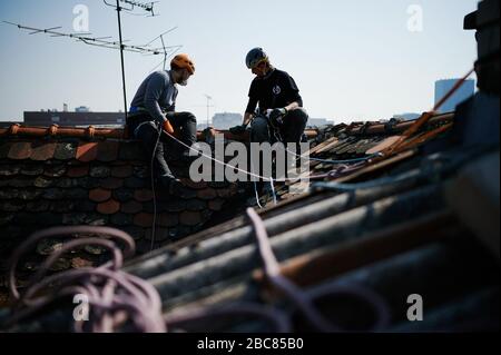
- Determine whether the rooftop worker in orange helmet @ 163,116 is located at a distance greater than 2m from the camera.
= yep
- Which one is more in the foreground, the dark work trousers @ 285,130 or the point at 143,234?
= point at 143,234
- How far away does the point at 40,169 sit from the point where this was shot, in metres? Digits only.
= 4.26
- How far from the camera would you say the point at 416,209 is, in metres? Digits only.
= 2.14
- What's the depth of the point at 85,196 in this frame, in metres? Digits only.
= 4.16
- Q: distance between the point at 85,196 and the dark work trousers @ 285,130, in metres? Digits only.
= 2.00
